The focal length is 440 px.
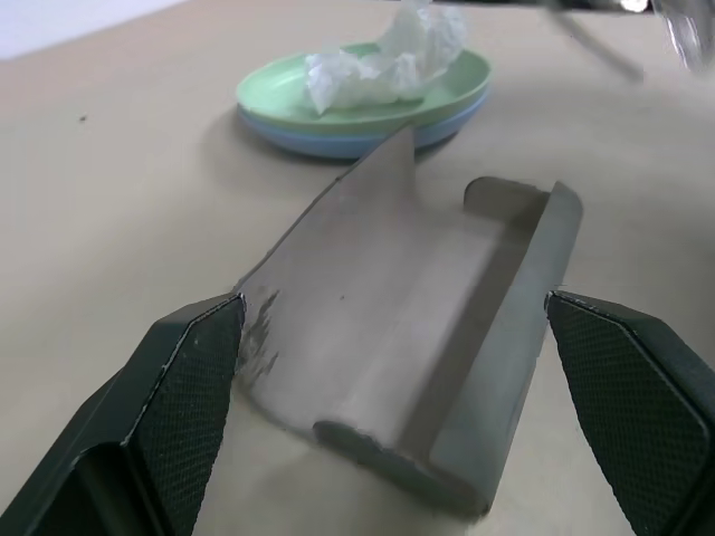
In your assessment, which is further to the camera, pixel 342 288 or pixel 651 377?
pixel 342 288

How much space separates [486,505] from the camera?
117 mm

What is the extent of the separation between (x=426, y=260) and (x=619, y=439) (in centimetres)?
14.2

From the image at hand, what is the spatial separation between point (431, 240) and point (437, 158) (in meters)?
0.073

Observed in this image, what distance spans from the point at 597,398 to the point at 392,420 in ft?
0.273

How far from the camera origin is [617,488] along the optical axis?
2.99 inches

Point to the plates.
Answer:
(346,122)

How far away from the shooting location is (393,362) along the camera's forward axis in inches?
6.79

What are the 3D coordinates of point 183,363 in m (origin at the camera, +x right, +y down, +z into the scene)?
(-0.028, 0.015, 0.070)

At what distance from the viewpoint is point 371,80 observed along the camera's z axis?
0.999 ft

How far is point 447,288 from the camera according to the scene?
0.199 meters

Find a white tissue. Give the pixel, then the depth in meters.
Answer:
(384, 56), 0.314 meters

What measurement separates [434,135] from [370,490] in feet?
0.646

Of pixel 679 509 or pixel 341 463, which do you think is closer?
pixel 679 509

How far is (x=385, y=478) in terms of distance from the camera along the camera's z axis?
133 millimetres

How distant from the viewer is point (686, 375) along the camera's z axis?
0.208 feet

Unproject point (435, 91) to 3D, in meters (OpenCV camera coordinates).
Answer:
(0.056, -0.130, 0.315)

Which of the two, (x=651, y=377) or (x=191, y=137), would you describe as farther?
(x=191, y=137)

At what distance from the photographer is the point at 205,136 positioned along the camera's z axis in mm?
326
